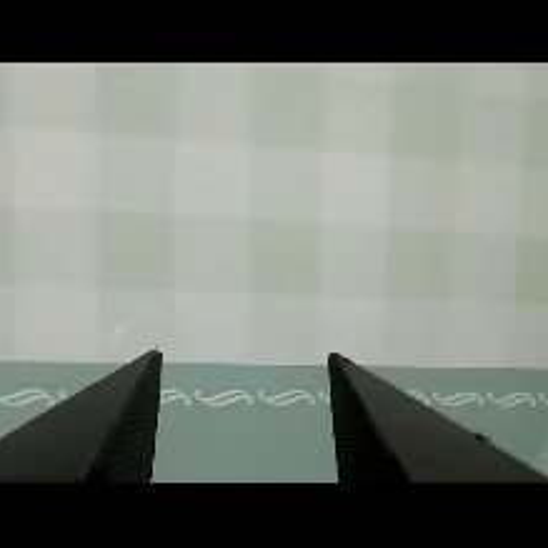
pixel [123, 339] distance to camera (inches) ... 12
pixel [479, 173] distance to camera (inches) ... 14
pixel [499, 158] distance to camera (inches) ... 14
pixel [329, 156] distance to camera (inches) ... 13
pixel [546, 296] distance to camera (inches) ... 14
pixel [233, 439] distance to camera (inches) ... 13
